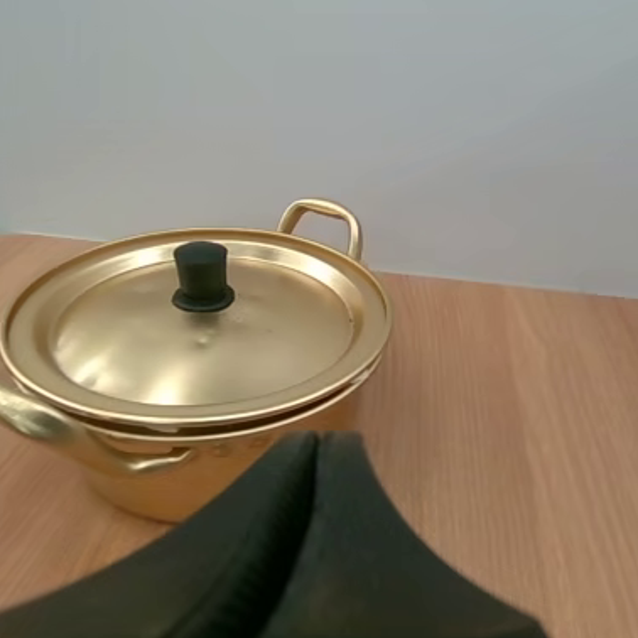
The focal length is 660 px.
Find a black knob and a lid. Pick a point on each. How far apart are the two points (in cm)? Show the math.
Black knob: at (203, 291), depth ~ 28.2 cm
Lid: at (173, 329), depth ~ 27.2 cm
Difference in the image plane ~ 1.9 cm
Depth difference = 28.2 - 27.2 = 1.0 cm
Straight-line distance = sqrt(difference in the image plane**2 + depth difference**2) = sqrt(1.9**2 + 1.0**2) = 2.1 cm
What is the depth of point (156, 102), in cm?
45.1
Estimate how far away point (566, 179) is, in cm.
46.2
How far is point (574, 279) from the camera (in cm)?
50.1
